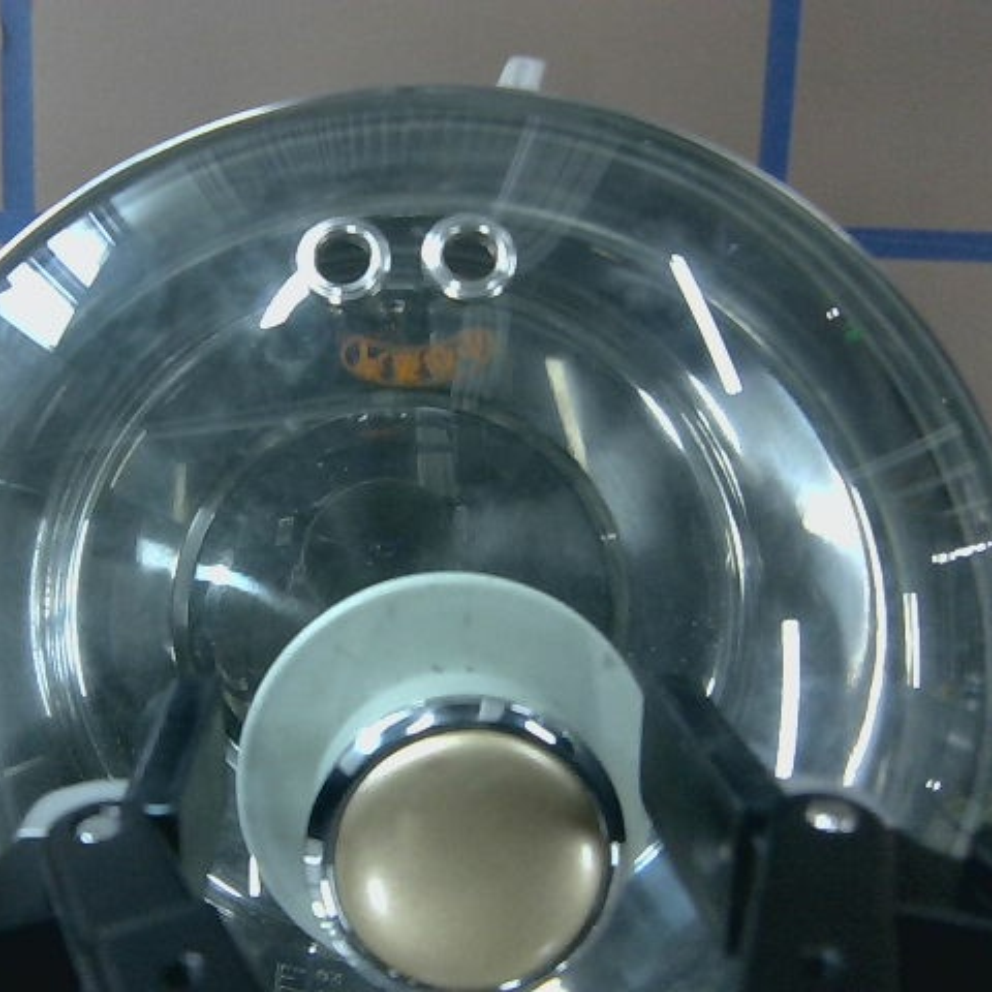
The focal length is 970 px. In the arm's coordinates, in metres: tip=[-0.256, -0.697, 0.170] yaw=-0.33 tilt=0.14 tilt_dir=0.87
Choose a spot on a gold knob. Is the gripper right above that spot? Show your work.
Gold knob: at (468, 833)
Where the gripper would land: (433, 727)
Offset right in the picture ≈ 0.002 m
Offset up in the picture ≈ -0.006 m
Picture right, in the arm's axes = (cos(yaw), sin(yaw)) = (cos(-0.33), sin(-0.33)) = (0.946, -0.324)
Picture up, in the arm's axes = (-sin(yaw), cos(yaw)) = (0.324, 0.946)
Move = offset right × picture right + offset up × picture up = 0.002 × (0.946, -0.324) + (-0.006) × (0.324, 0.946) = (0.000, -0.006) m
Goal = tip + move = (-0.256, -0.697) + (0.000, -0.006) = (-0.256, -0.703) m
Length of the move = √(0.000² + (-0.006)²) = 0.006 m
Lined up (within 0.02 m)? 0.006 < 0.02, so yes
